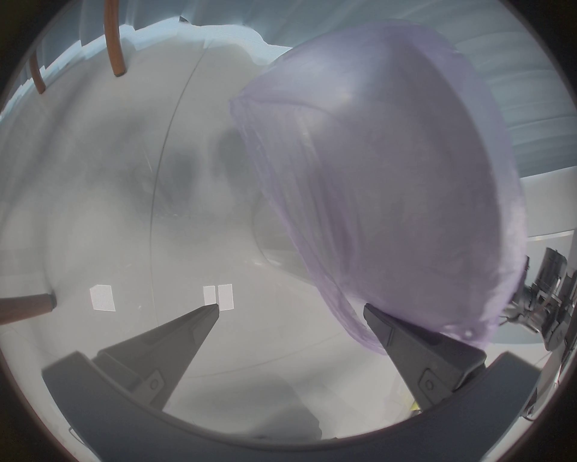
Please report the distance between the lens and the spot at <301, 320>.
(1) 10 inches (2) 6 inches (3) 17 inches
(1) 10 inches
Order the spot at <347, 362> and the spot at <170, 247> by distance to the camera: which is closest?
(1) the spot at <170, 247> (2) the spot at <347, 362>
(1) the spot at <170, 247>
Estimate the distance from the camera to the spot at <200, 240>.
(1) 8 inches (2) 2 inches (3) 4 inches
(1) 8 inches
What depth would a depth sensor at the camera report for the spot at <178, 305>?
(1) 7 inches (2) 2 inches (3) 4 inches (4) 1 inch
(1) 7 inches
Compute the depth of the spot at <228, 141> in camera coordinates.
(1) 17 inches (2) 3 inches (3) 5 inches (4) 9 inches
(4) 9 inches
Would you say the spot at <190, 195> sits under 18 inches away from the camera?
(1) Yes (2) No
(1) Yes
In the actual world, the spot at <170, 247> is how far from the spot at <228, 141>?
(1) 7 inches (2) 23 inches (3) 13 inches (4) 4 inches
(1) 7 inches
